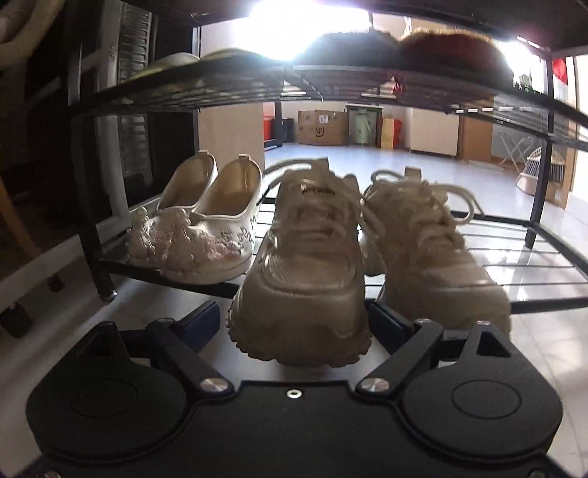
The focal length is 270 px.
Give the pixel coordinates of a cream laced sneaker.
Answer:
(305, 279)

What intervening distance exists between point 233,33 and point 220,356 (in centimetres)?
74.8

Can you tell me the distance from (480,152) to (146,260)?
2.613 m

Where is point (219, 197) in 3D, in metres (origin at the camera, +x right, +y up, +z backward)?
(-0.099, 0.057, -0.354)

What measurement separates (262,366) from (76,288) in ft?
1.073

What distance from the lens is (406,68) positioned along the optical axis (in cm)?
16.4

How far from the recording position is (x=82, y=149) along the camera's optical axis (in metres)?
0.242

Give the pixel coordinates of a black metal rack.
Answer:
[551,305]

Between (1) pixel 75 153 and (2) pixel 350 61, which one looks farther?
(1) pixel 75 153

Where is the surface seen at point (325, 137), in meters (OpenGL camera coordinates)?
(0.299, 0.963, -2.439)

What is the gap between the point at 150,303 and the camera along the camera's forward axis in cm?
31.2

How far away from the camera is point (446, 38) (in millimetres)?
140

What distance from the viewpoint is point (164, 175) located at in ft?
1.778

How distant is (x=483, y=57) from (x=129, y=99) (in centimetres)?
33.5

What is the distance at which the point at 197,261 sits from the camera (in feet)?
0.777

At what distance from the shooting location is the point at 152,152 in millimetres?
514

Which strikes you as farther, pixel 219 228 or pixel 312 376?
pixel 219 228

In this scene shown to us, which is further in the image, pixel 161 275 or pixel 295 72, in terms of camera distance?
pixel 161 275

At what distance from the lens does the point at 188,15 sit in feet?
1.144
